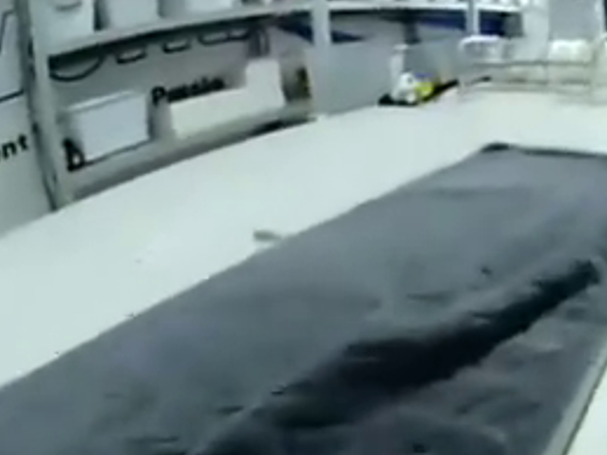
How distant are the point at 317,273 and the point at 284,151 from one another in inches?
26.02

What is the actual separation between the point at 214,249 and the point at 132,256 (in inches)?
5.09

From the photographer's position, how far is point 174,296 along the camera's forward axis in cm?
40.1

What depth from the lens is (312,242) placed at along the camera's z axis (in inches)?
17.40

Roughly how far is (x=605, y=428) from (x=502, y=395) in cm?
5.1

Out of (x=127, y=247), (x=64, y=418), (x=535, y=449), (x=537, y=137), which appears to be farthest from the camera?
(x=537, y=137)

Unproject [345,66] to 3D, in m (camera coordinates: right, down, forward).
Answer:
(0.182, -0.817, 2.455)

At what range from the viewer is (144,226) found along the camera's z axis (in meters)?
0.704

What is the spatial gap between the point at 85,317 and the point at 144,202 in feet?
1.535

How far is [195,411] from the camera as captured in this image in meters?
0.249

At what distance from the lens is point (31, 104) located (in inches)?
76.34

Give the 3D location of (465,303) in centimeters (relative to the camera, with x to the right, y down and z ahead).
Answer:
(9.4, 4.4, 27.7)

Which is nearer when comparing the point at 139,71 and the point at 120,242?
the point at 120,242

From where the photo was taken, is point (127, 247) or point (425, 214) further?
point (127, 247)

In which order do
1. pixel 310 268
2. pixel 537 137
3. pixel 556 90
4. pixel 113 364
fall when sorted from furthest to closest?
pixel 556 90, pixel 537 137, pixel 310 268, pixel 113 364

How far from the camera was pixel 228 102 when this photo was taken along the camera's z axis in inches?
96.22

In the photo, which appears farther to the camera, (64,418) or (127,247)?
(127,247)

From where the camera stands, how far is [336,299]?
33.0 centimetres

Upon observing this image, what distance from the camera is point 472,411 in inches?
7.94

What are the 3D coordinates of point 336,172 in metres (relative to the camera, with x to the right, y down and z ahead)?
(0.046, -0.080, 0.725)

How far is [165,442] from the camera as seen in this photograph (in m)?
0.230

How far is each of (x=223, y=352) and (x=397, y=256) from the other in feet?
0.491

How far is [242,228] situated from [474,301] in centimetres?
34.0
